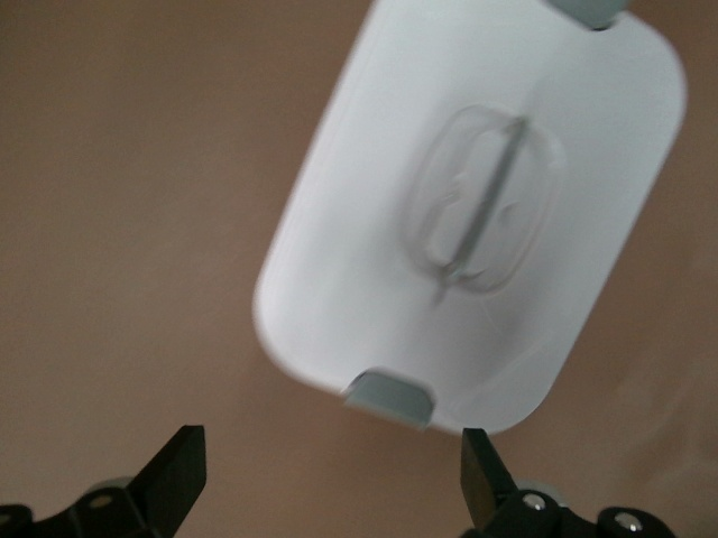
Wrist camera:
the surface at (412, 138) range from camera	295 millimetres.
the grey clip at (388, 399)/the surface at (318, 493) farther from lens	The surface at (318, 493).
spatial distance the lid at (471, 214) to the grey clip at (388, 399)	145 millimetres.
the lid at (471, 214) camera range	314 millimetres.
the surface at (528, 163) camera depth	312 millimetres.
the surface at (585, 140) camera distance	313 millimetres.
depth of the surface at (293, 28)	359 millimetres.
